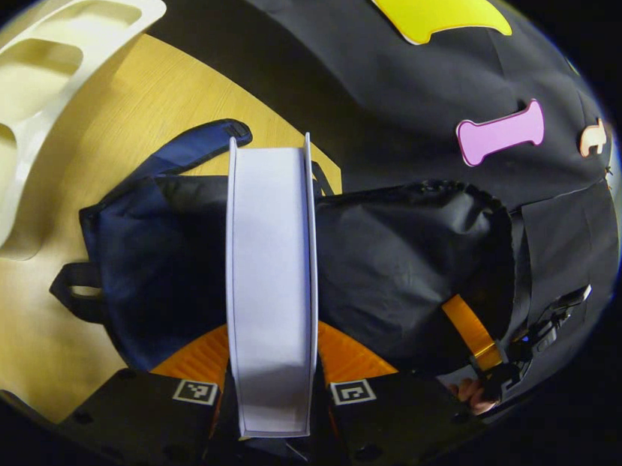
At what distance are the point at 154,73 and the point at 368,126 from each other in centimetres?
44.1

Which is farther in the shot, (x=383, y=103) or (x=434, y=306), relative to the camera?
(x=383, y=103)

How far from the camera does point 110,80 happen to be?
0.542ft

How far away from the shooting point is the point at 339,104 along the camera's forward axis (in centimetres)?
41.8

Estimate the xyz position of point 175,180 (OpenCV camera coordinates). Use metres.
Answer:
(-0.141, -0.062, 0.214)

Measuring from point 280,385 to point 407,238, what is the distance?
193mm

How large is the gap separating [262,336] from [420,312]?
0.639ft

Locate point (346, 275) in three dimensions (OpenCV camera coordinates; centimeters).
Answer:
(3.7, 4.9, 23.8)

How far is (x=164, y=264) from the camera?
0.671ft

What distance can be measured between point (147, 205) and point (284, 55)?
0.36 metres

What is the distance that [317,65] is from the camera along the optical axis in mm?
322

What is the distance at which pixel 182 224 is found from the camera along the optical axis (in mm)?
219

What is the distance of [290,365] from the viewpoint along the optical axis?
0.313ft

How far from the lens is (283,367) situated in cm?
9.5

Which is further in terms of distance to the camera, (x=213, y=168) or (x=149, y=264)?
(x=213, y=168)

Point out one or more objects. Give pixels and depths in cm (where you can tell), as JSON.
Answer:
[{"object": "book", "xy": [269, 264], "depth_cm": 10.1}, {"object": "wooden table", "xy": [25, 324]}, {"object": "cream bookshelf", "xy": [18, 107]}, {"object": "dark blue schoolbag", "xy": [154, 249], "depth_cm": 19.8}]

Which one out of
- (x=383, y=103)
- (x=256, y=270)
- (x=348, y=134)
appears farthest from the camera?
(x=348, y=134)

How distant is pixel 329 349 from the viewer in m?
0.11
